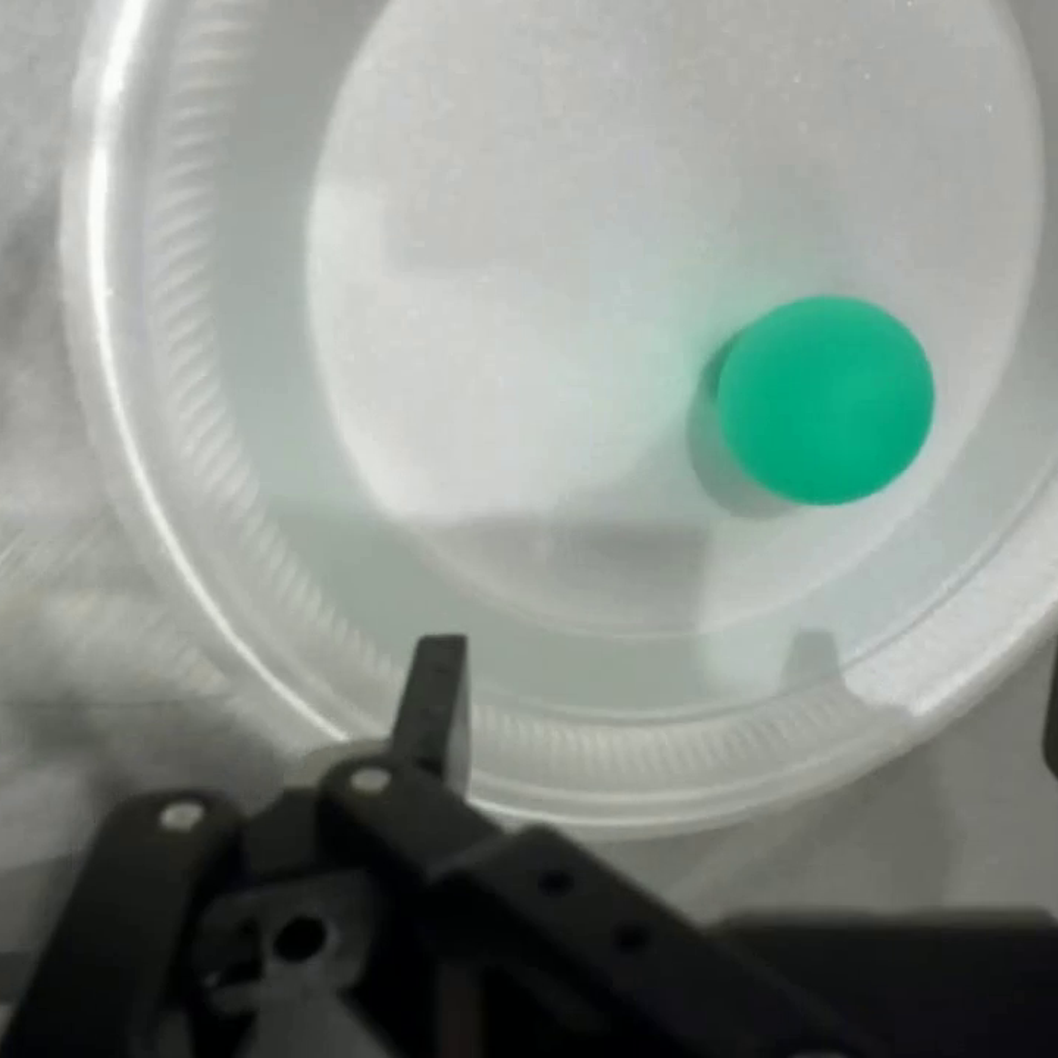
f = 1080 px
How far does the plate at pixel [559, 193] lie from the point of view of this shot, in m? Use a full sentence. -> Measured from the camera, the plate at pixel [559, 193] is 0.197 m away.
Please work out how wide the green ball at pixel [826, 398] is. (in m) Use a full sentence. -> The span of the green ball at pixel [826, 398] from edge to edge is 0.040 m.
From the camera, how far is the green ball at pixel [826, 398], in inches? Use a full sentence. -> The camera sees the green ball at pixel [826, 398] at a depth of 7.7 in.
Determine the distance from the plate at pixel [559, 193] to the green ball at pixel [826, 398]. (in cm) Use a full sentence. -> The plate at pixel [559, 193] and the green ball at pixel [826, 398] are 6.1 cm apart.
